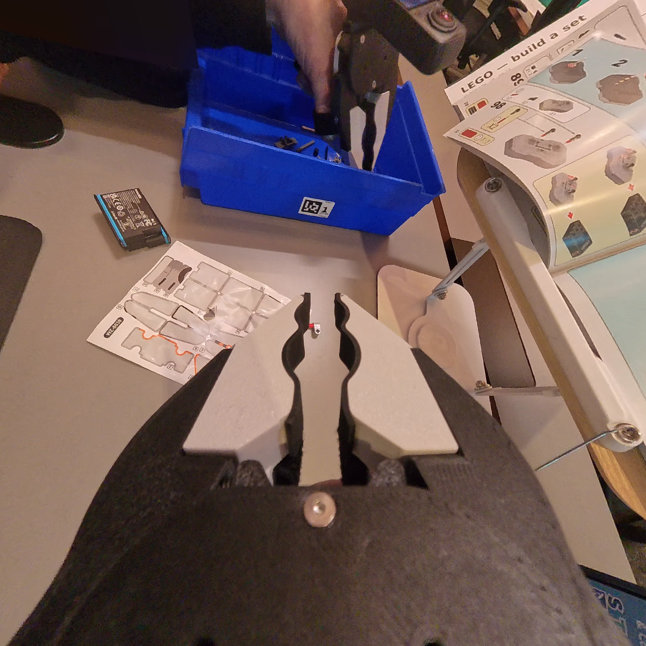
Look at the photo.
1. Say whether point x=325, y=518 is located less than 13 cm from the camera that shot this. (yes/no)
Yes
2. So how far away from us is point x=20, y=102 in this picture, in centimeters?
I'd estimate 28.5 cm.
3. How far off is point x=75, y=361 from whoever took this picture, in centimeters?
Somewhere near 22.8 cm.
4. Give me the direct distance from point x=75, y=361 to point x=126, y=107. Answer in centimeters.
Looks like 32.0 cm.
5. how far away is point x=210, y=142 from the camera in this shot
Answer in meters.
It's roughly 0.243 m from the lens.
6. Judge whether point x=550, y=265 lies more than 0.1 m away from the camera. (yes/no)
Yes
